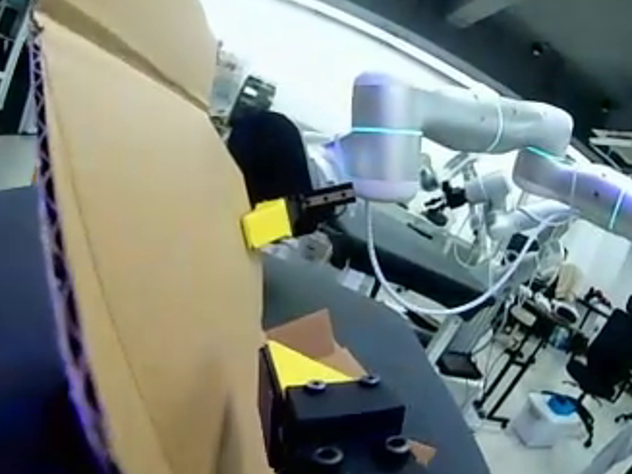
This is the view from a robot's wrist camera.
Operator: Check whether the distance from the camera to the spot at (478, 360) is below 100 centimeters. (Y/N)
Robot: N
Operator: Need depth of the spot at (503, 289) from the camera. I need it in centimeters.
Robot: 195.3
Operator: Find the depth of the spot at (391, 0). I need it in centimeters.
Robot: 414.1
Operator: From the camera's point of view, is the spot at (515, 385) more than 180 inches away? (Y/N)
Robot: N
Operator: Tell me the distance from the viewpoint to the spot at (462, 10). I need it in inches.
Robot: 147.4
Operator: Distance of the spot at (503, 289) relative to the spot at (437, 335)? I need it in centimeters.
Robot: 58.5
